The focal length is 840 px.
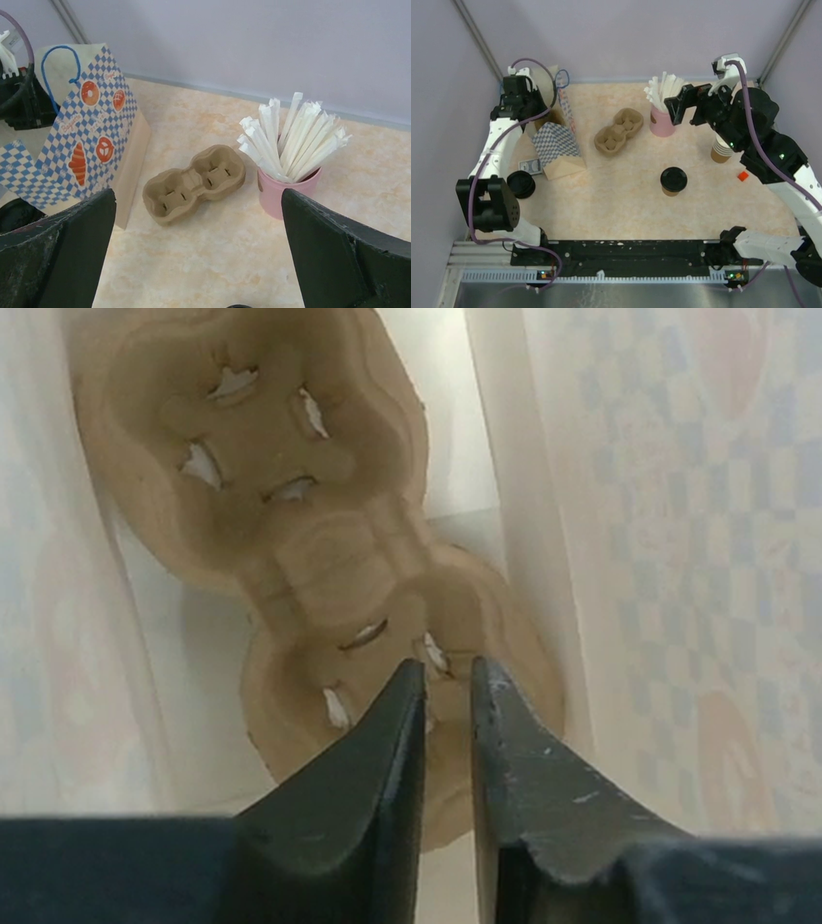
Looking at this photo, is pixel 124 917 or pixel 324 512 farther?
pixel 324 512

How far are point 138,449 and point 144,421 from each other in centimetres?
1.1

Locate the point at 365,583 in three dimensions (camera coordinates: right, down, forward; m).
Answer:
(-0.016, -0.012, 0.298)

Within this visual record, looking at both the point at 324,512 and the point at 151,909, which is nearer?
the point at 151,909

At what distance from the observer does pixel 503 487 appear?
1.130ft

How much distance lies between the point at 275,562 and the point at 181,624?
0.060m

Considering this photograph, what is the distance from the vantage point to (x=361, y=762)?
0.322 feet

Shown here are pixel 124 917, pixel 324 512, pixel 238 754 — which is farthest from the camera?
pixel 238 754

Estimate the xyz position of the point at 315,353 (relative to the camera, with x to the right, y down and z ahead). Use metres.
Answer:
(-0.034, -0.094, 0.296)

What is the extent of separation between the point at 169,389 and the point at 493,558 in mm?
144

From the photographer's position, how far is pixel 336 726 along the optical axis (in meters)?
0.313

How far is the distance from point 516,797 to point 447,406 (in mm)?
279

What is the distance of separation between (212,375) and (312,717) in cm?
12.9

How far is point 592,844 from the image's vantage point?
74 millimetres

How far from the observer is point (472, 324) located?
34.1 cm

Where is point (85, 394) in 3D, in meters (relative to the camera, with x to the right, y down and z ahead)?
(-0.108, -0.074, 0.279)

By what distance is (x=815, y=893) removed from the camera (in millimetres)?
32

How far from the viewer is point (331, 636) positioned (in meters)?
0.303

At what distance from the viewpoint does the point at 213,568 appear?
0.964 feet

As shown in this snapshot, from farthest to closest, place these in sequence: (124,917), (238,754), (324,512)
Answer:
(238,754) → (324,512) → (124,917)

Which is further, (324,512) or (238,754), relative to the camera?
(238,754)

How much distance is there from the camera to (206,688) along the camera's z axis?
33.4 cm

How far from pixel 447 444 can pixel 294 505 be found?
0.254 ft
